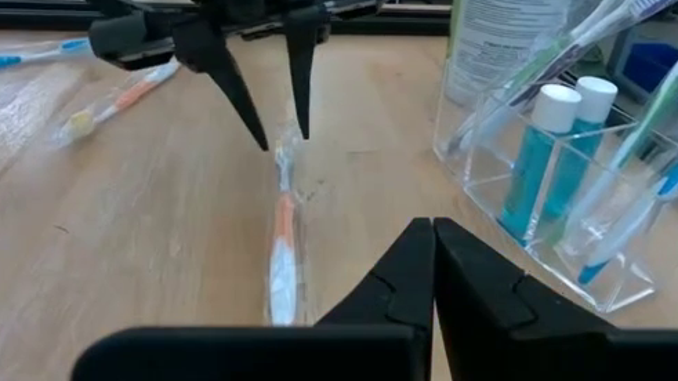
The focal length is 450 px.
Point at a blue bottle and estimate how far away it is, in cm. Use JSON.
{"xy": [558, 100], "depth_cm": 24.3}
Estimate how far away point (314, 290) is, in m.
0.24
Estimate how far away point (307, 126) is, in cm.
29.8
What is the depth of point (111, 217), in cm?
27.5
